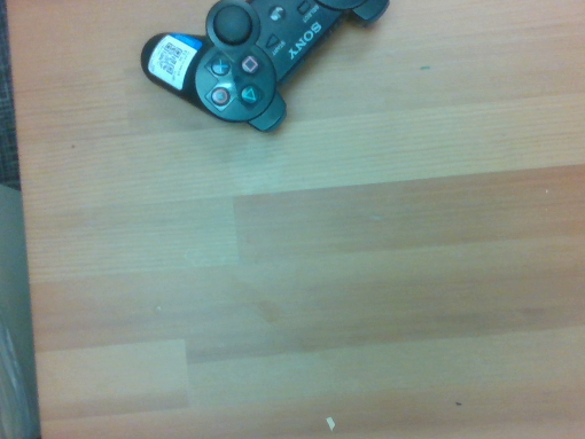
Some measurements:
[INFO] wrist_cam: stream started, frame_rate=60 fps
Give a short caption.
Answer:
Game controller on a wooden table
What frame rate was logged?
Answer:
The logged frame rate was 60 fps.
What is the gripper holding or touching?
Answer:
No gripper is visible, and nothing appears to be held.
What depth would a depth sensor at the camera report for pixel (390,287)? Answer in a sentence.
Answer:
The scene depth at pixel (390,287) is 48.5 cm.
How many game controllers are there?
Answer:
One
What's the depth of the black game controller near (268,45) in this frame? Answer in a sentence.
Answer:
From the viewpoint of this photo, the black game controller near (268,45) is 45.4 cm away.
